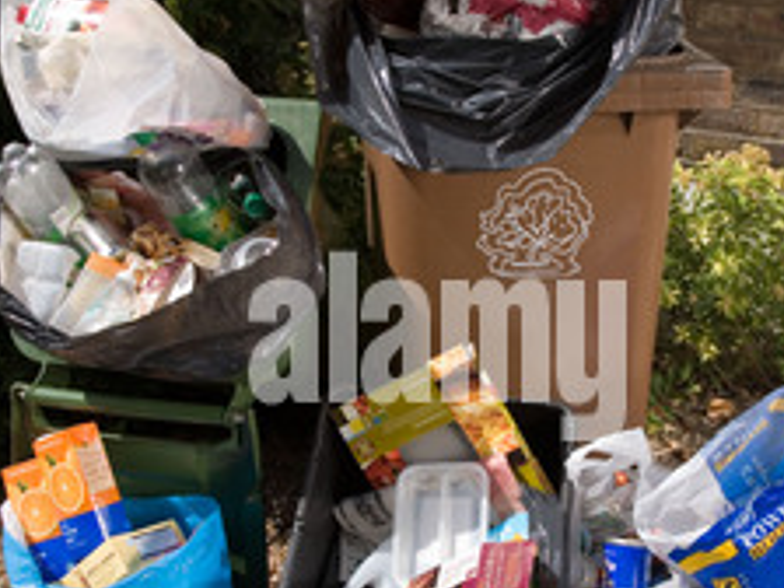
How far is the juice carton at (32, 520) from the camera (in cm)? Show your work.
Edge pixels: (16, 463), (59, 580)
Real span ≈ 22.6 cm
Span in the image = √((59 - 16)² + (580 - 463)²) = 125 px
Focal length ≈ 1110 px
Depth = focal length · real span / span in the image = 1110 · 22.6 / 125 = 200.7 cm
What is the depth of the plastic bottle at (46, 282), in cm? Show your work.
Edge pixels: (45, 241), (45, 324)
Real span ≈ 16.1 cm
Span in the image = 324 - 241 = 83 px
Depth = focal length · real span / span in the image = 1110 · 16.1 / 83 = 215.3 cm
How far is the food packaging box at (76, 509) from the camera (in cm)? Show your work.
Edge pixels: (52, 432), (94, 550)
Real span ≈ 23.3 cm
Span in the image = √((94 - 52)² + (550 - 432)²) = 125 px
Depth = focal length · real span / span in the image = 1110 · 23.3 / 125 = 206.9 cm
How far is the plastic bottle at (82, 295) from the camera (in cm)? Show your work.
Edge pixels: (111, 257), (71, 336)
Real span ≈ 16.6 cm
Span in the image = √((111 - 71)² + (336 - 257)²) = 89 px
Depth = focal length · real span / span in the image = 1110 · 16.6 / 89 = 207.0 cm
